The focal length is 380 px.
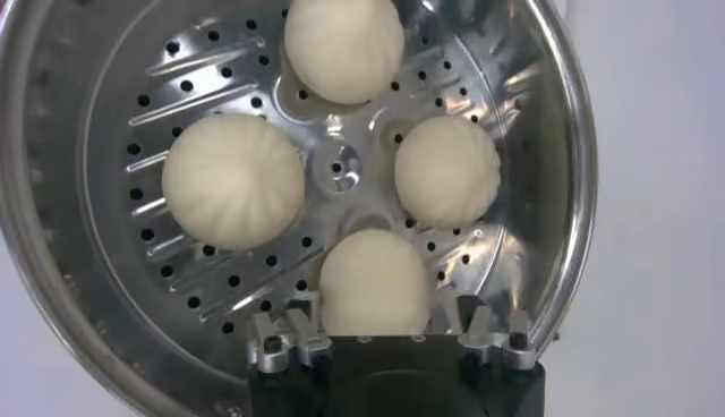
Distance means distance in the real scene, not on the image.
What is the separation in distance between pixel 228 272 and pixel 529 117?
0.712 ft

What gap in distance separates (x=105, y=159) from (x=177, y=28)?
0.273ft

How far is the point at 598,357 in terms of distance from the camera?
0.427 metres

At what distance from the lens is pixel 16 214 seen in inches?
5.13

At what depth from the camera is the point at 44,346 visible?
0.309m

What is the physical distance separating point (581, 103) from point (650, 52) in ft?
1.122

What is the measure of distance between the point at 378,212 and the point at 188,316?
13.2 cm

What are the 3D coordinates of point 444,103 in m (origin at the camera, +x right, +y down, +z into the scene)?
(0.057, -0.080, 0.274)

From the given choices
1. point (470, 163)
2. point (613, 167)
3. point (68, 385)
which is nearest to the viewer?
point (470, 163)

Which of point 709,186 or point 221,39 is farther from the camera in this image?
point 709,186

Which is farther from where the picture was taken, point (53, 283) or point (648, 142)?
point (648, 142)

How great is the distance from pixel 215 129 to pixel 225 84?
0.154 ft

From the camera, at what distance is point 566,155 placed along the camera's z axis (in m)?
0.229

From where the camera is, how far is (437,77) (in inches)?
10.72

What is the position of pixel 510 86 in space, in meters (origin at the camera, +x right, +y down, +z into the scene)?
(0.101, -0.088, 0.263)

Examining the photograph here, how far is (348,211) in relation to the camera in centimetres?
25.1

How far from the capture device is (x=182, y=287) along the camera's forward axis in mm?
209

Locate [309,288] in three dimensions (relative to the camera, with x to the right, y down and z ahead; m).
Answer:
(-0.036, 0.048, 0.239)

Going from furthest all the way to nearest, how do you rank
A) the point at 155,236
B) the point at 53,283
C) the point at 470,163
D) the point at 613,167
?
the point at 613,167 → the point at 470,163 → the point at 155,236 → the point at 53,283

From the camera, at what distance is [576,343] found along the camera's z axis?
422 millimetres

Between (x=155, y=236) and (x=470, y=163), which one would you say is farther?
(x=470, y=163)

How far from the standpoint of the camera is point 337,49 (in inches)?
8.23

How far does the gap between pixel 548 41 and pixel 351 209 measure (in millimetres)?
163
